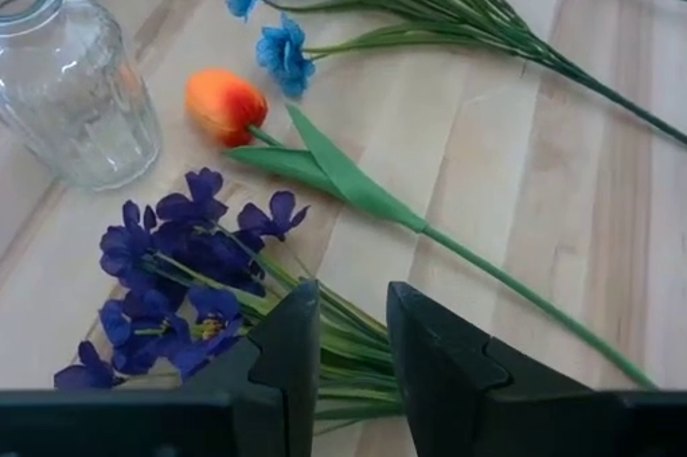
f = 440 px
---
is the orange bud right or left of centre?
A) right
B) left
B
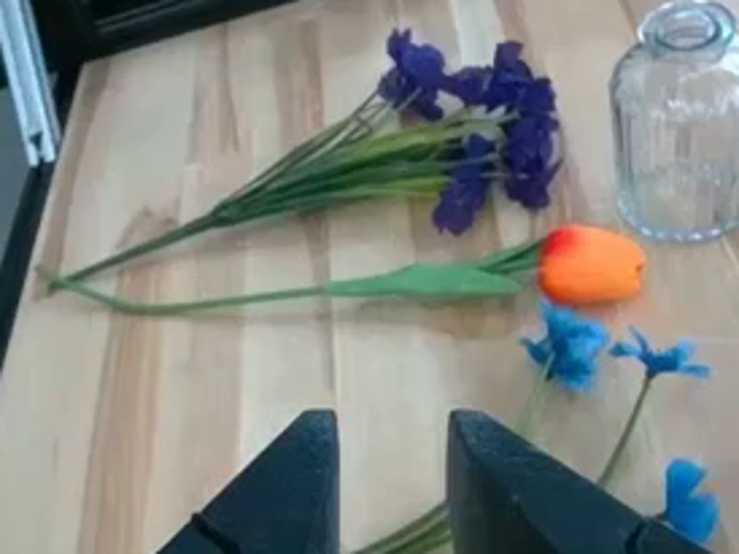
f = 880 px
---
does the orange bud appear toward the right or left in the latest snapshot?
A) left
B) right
B
